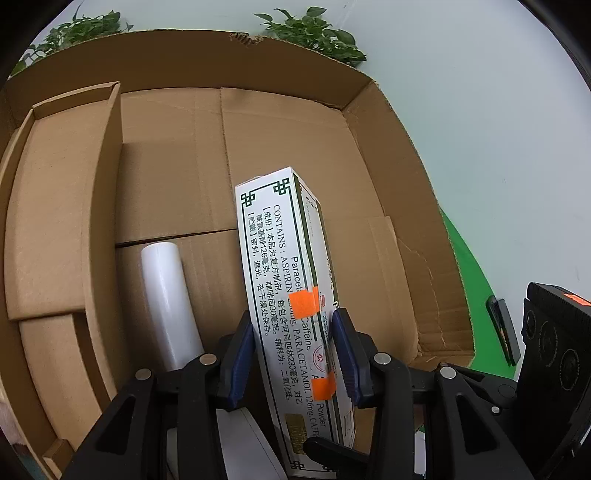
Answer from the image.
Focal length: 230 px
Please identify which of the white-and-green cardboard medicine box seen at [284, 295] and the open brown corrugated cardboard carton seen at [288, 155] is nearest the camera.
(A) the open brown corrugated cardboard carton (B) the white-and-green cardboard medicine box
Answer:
B
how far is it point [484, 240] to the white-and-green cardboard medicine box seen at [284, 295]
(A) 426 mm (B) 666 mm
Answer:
B
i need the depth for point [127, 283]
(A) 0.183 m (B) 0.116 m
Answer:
B
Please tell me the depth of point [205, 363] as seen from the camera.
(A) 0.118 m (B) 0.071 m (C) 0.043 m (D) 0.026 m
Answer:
B
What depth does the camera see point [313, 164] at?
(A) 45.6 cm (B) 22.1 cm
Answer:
B
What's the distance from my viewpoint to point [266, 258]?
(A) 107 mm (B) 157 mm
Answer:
A
